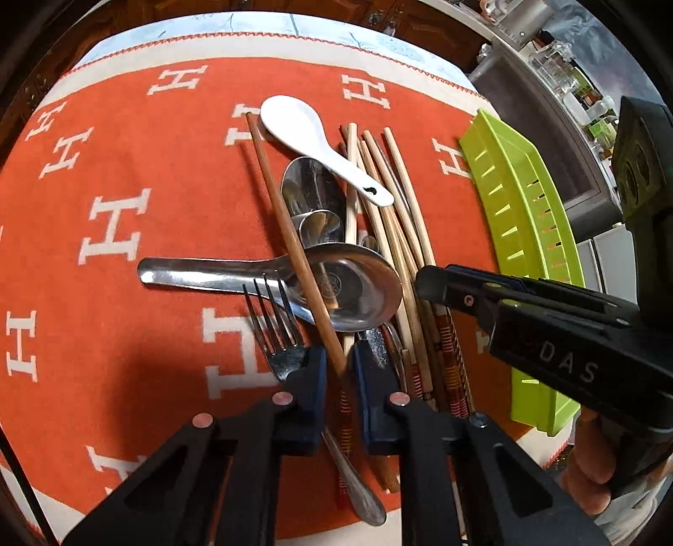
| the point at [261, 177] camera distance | 5.6 inches |
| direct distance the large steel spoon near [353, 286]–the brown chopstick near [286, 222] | 1.7 inches |
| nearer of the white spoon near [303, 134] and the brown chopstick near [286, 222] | the brown chopstick |
